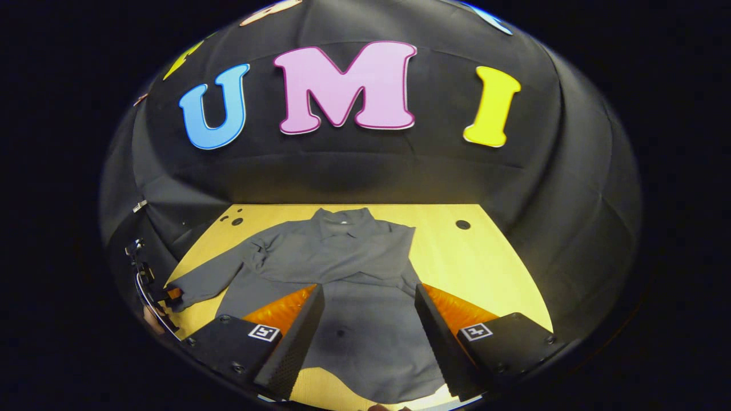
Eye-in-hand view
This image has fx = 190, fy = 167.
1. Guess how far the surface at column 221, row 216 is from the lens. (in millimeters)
635 millimeters
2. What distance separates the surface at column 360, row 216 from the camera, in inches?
22.9 inches
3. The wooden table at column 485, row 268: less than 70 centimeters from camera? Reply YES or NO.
YES
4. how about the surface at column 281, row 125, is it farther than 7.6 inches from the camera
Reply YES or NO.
YES
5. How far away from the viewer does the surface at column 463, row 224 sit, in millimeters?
533 millimeters
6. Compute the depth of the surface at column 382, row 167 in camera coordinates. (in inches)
20.7 inches
